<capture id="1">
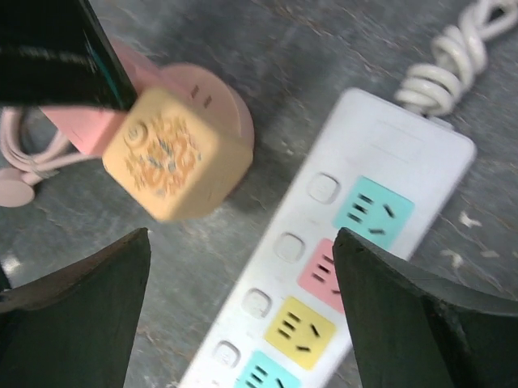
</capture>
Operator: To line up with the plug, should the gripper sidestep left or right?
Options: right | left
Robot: left
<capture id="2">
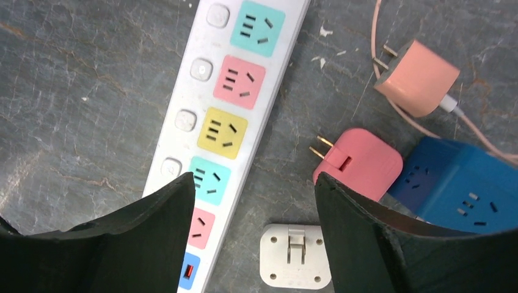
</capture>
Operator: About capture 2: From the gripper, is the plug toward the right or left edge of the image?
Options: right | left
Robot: right
